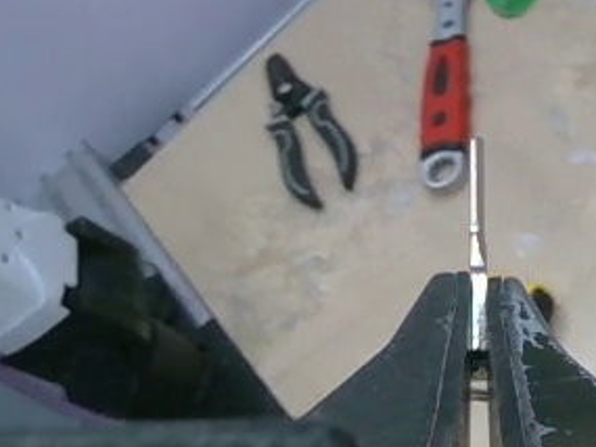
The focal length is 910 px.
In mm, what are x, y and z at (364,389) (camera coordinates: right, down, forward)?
(7, 17, 95)

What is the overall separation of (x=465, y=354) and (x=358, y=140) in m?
0.586

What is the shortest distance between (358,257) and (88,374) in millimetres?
184

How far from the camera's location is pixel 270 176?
2.354 feet

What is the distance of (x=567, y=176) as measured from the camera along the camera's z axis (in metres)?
0.568

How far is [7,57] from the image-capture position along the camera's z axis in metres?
0.782

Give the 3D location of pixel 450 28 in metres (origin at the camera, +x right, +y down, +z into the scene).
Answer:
(0.116, -0.149, 0.677)

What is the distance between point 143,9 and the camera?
80.9 centimetres

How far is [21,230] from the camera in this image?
0.516 meters

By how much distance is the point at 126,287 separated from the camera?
1.836ft

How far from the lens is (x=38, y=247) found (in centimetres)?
51.9

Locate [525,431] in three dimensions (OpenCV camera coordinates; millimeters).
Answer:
(20, 19, 81)

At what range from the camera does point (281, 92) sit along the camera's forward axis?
0.745 metres

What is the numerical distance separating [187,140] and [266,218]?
13.5 centimetres

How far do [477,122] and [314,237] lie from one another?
14.1cm

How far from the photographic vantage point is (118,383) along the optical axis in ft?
1.837

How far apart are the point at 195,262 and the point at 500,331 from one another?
1.997ft
